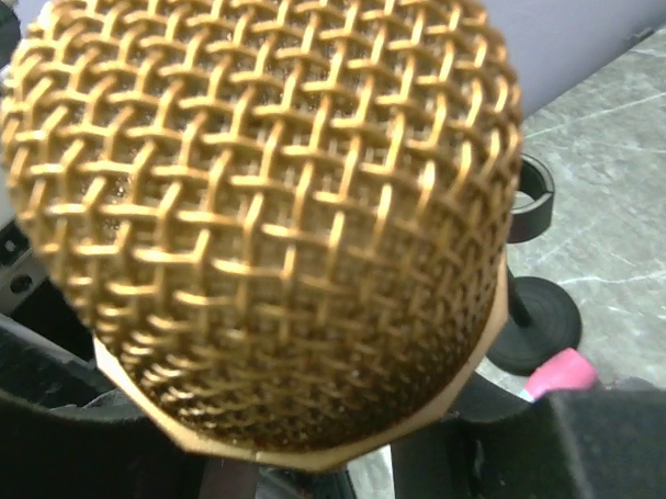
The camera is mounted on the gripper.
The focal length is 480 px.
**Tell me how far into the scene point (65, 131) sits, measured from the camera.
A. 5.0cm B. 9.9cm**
A.

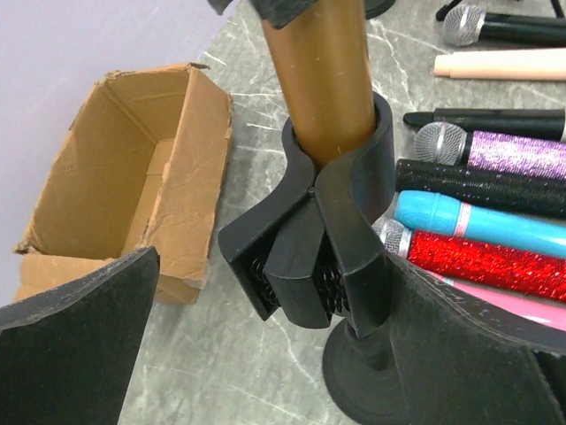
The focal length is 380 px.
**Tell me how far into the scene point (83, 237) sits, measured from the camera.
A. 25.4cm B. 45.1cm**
B.

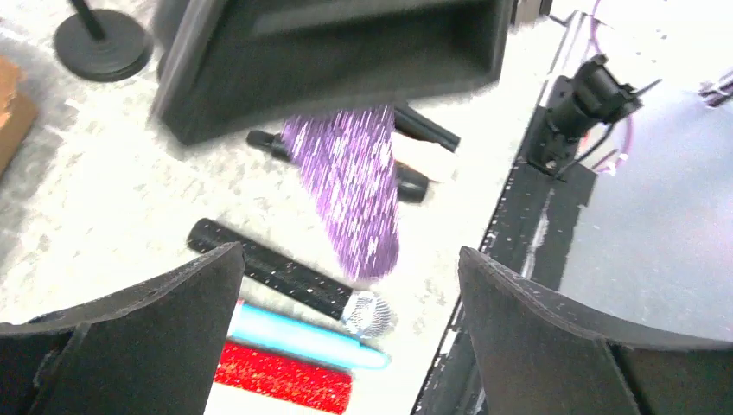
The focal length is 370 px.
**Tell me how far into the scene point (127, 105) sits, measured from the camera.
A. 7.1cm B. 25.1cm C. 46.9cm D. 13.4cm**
C.

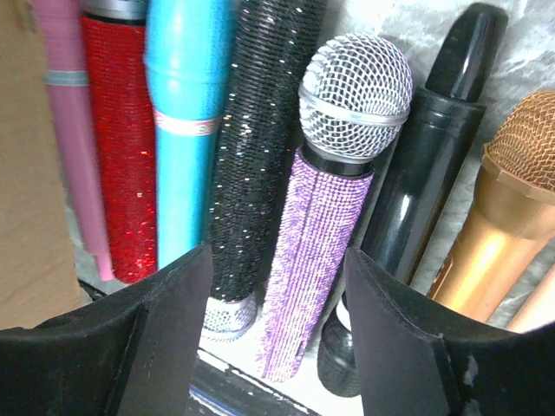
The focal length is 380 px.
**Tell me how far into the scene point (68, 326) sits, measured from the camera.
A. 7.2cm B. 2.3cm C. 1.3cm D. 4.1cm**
A.

